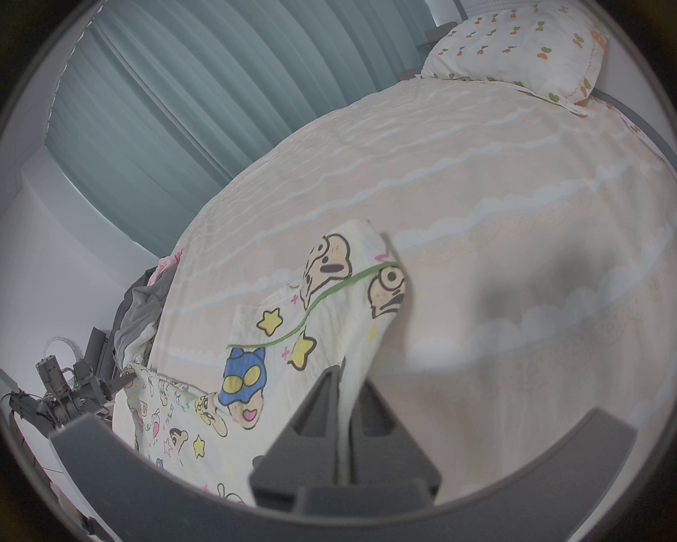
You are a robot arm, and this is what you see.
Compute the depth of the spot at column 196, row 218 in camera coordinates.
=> 0.941 metres.
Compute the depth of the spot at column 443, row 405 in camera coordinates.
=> 0.061 metres.
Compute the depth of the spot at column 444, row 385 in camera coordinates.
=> 0.065 metres.
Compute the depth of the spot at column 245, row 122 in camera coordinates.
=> 0.891 metres.
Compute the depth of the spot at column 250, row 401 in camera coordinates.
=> 0.091 metres.
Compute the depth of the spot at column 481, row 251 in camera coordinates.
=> 0.087 metres.
